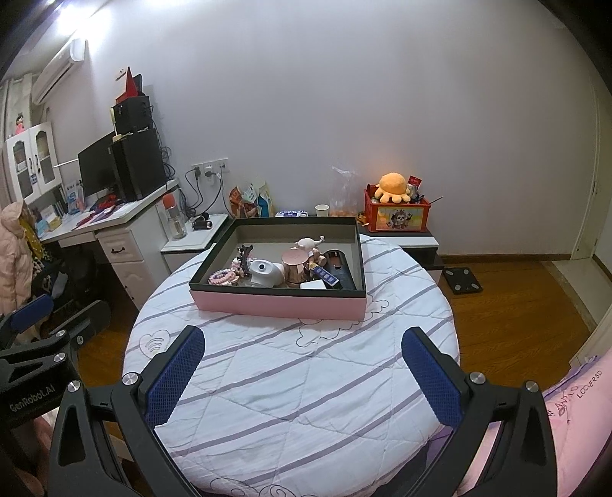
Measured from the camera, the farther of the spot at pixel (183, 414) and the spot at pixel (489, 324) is the spot at pixel (489, 324).
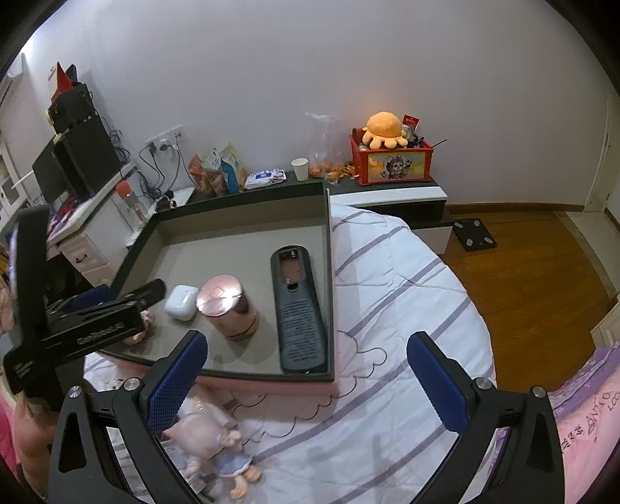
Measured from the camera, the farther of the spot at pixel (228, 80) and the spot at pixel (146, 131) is the spot at pixel (146, 131).
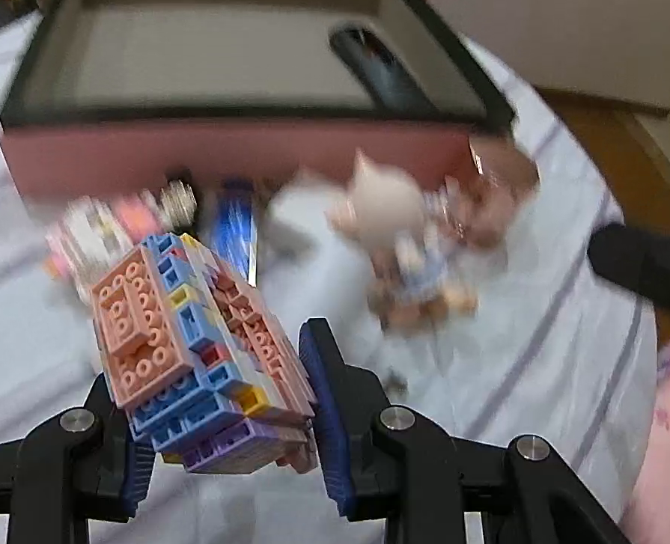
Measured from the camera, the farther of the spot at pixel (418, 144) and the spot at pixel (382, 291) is the spot at pixel (418, 144).
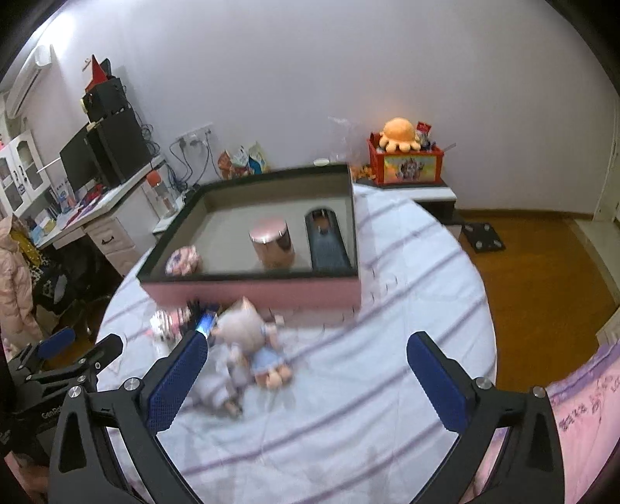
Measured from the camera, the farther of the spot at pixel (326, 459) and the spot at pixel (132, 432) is the spot at pixel (326, 459).
